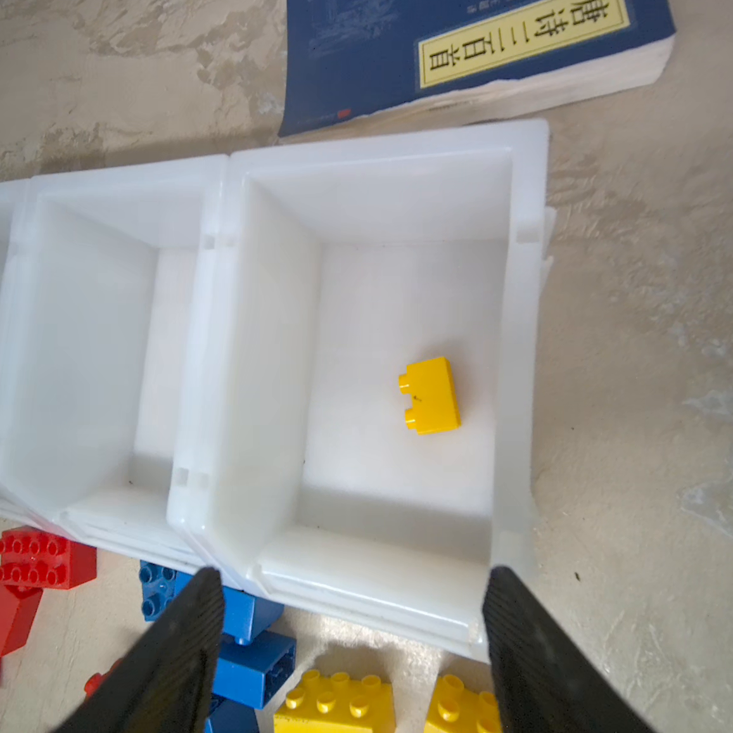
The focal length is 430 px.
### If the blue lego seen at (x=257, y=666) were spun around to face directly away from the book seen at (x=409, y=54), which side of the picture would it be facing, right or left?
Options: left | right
left

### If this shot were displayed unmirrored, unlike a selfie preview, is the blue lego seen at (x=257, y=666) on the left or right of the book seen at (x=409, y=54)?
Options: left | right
left

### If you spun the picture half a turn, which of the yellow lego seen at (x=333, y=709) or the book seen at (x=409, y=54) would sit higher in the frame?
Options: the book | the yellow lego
the yellow lego

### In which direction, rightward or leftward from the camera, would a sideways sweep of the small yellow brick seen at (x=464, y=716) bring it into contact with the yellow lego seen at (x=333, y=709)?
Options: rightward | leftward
leftward

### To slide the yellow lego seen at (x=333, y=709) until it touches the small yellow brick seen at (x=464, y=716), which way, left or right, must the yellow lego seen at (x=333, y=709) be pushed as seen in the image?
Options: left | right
right

